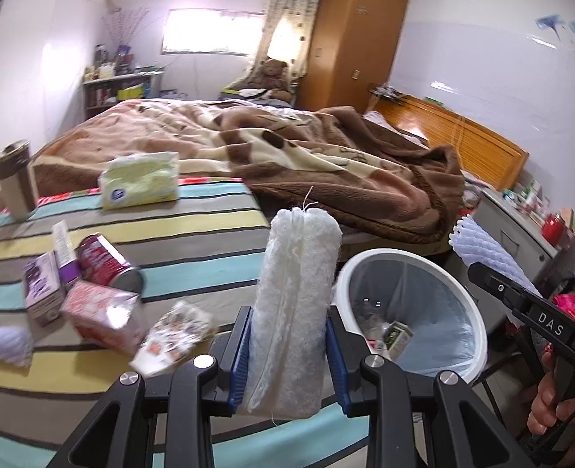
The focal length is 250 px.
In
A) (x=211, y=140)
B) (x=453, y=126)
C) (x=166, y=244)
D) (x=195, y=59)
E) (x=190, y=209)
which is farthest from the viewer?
(x=195, y=59)

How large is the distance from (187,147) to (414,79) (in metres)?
1.823

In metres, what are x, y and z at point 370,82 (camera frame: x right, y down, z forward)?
(0.699, -1.306, 1.807)

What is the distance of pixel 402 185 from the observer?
0.769 m

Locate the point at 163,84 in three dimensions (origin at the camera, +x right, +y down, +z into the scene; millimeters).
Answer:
(-1259, -1544, 2037)

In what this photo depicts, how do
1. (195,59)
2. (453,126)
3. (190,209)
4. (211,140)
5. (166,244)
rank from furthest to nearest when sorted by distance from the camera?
(195,59) > (453,126) > (211,140) > (190,209) > (166,244)

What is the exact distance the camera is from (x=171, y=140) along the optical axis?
0.732 meters

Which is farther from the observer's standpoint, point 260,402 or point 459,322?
point 459,322

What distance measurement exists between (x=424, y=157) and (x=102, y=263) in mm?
1107

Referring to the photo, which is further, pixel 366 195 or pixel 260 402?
pixel 366 195

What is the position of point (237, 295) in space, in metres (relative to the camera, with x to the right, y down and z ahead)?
(-0.054, 0.066, 0.264)

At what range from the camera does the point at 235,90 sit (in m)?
2.150

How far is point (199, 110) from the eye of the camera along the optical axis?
1.097 m

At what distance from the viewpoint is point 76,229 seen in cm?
28.4

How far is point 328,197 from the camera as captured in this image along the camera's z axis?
1.964 feet

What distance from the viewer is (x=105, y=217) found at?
0.320 m

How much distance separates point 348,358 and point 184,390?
2.16 inches

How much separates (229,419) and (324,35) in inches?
101.36

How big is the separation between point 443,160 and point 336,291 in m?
0.923

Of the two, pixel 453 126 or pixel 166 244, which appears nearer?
pixel 166 244

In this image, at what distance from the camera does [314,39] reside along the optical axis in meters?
1.958

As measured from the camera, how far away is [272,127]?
884 mm

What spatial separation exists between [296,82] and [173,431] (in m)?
2.812
